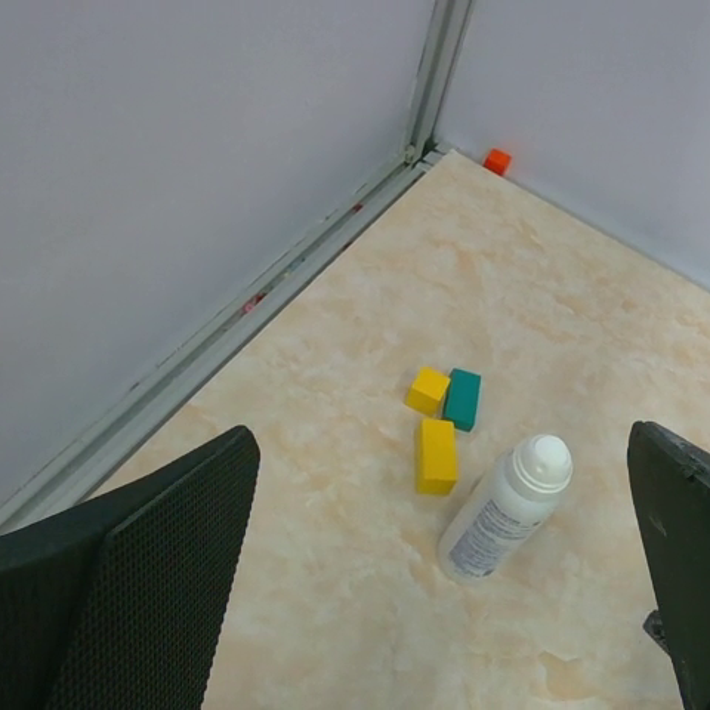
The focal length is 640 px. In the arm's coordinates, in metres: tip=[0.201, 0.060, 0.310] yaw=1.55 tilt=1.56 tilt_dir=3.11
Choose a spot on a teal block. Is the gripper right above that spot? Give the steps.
Teal block: at (460, 410)
Going straight down, the gripper lands at: (307, 699)
Error right in the image ≈ 0.093 m
Error up in the image ≈ 0.210 m
Image right, in the arm's axes = (cos(yaw), sin(yaw)) = (cos(1.55), sin(1.55)) = (0.021, 1.000)
Image up, in the arm's axes = (-sin(yaw), cos(yaw)) = (-1.000, 0.021)
Move = error right · image right + error up · image up = 0.093 · (0.021, 1.000) + 0.210 · (-1.000, 0.021) = (-0.208, 0.097) m
New position = tip + move = (0.201, 0.060) + (-0.208, 0.097) = (-0.007, 0.157) m
Length of the move = √((-0.208)² + 0.097²) = 0.230 m
Lined up (within 0.02 m)? 0.230 ≥ 0.02, so no
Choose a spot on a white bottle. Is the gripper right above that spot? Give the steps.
White bottle: at (512, 502)
Going straight down, the gripper lands at: (307, 699)
Error right in the image ≈ 0.087 m
Error up in the image ≈ 0.079 m
Image right, in the arm's axes = (cos(yaw), sin(yaw)) = (cos(1.55), sin(1.55)) = (0.021, 1.000)
Image up, in the arm's axes = (-sin(yaw), cos(yaw)) = (-1.000, 0.021)
Move = error right · image right + error up · image up = 0.087 · (0.021, 1.000) + 0.079 · (-1.000, 0.021) = (-0.077, 0.089) m
New position = tip + move = (0.201, 0.060) + (-0.077, 0.089) = (0.124, 0.149) m
Length of the move = √((-0.077)² + 0.089²) = 0.118 m
Lined up (within 0.02 m)? 0.118 ≥ 0.02, so no
